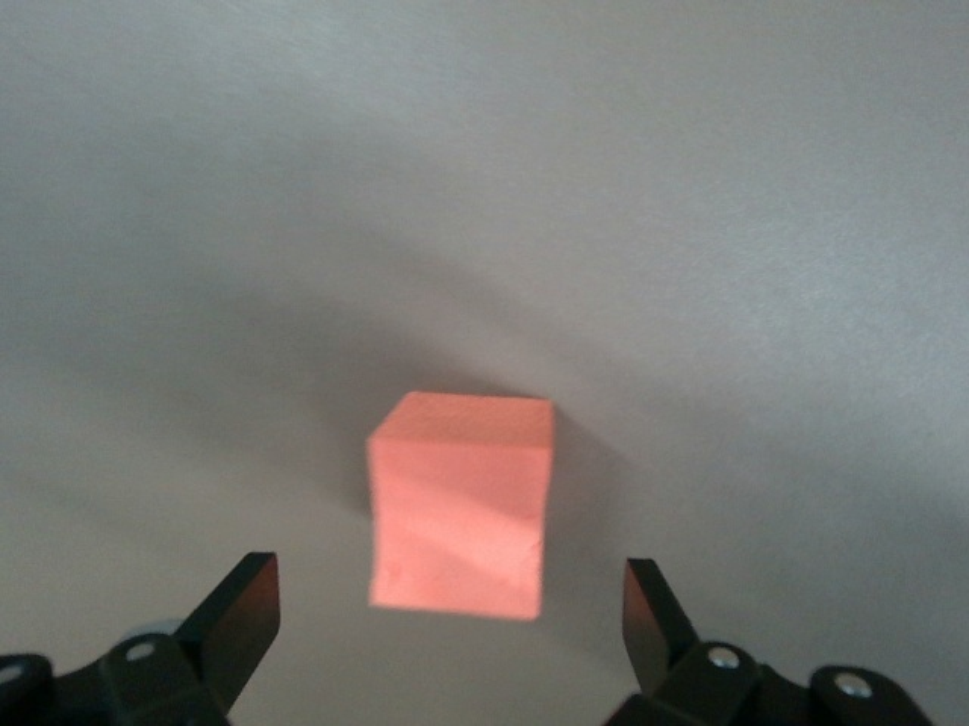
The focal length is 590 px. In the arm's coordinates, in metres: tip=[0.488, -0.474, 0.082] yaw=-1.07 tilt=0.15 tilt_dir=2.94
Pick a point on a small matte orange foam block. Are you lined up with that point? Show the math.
Small matte orange foam block: pixel (459, 462)
Spot straight below the gripper: (467, 538)
Offset right in the picture ≈ -0.003 m
Offset up in the picture ≈ 0.027 m
Picture right, in the arm's axes = (cos(yaw), sin(yaw)) = (cos(-1.07), sin(-1.07)) = (0.480, -0.877)
Picture up, in the arm's axes = (-sin(yaw), cos(yaw)) = (0.877, 0.480)
Move = offset right · picture right + offset up · picture up = -0.003 · (0.480, -0.877) + 0.027 · (0.877, 0.480) = (0.022, 0.016) m
Target = tip + move = (0.488, -0.474) + (0.022, 0.016) = (0.510, -0.458) m
Distance to move = √(0.022² + 0.016²) = 0.027 m
Lined up (within 0.02 m)? 0.027 ≥ 0.02, so no
